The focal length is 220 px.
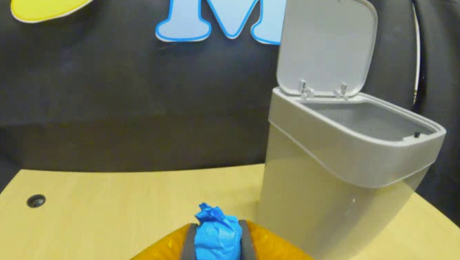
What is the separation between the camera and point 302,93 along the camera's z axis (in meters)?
0.34

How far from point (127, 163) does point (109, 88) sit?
0.24 metres

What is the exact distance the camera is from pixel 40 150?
45.6cm

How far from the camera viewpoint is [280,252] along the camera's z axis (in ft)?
0.32

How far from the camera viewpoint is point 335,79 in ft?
1.12

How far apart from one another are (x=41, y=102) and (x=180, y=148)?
16.05 inches

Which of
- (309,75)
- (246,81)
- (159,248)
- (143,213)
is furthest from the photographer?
(246,81)

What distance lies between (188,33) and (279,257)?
0.47 m

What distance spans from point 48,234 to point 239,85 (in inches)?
22.88

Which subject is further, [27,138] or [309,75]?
[27,138]

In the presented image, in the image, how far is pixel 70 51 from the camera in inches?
15.07

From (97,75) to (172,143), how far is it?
276 millimetres

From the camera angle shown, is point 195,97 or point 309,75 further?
point 195,97

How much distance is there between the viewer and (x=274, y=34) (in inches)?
18.47

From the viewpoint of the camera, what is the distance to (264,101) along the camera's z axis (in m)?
0.54

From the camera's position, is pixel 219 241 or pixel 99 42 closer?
pixel 219 241

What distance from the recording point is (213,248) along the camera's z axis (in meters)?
0.11

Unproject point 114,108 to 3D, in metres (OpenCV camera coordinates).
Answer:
(-0.279, -0.059, 0.478)

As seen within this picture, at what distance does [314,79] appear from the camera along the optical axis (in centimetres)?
33.3

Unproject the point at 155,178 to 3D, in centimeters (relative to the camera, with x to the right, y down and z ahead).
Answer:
(-19.6, 14.5, 54.2)

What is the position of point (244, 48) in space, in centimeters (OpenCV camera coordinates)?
(3.5, -21.1, 46.8)

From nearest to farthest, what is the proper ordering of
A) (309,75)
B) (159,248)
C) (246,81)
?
1. (159,248)
2. (309,75)
3. (246,81)

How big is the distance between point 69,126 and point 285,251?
578mm
